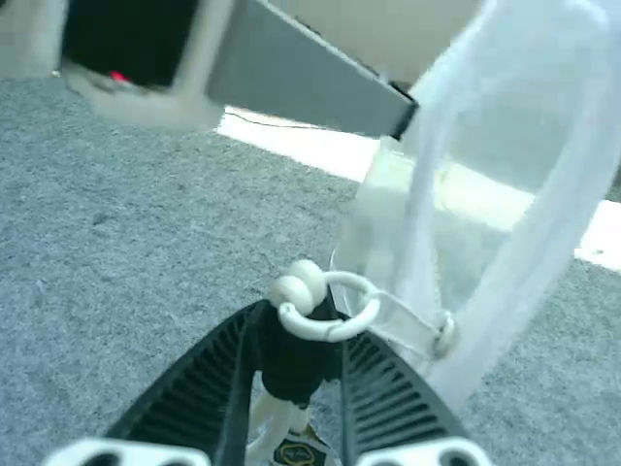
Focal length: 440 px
Q: how far apart point (105, 158) and point (136, 131)
A. 30 mm
B. 48 mm
C. 76 mm
A: B. 48 mm
Q: Estimate how far from the lens point (105, 158) is.
A. 254 mm
B. 646 mm
C. 405 mm
A: C. 405 mm
Q: For point (177, 284) and point (577, 437), whose distance to the camera is larger?
A. point (177, 284)
B. point (577, 437)
A: A. point (177, 284)
Q: Tell me which of point (233, 198) and point (175, 305) sits nearer to the lens.
A. point (233, 198)
B. point (175, 305)
A: B. point (175, 305)
Q: How far is point (136, 194) from point (177, 284)?
A. 1003 mm
B. 234 mm
C. 484 mm
D. 113 mm
A: D. 113 mm
Q: How much distance separates the camera from point (136, 131)?
A. 675 mm
B. 437 mm
A: B. 437 mm
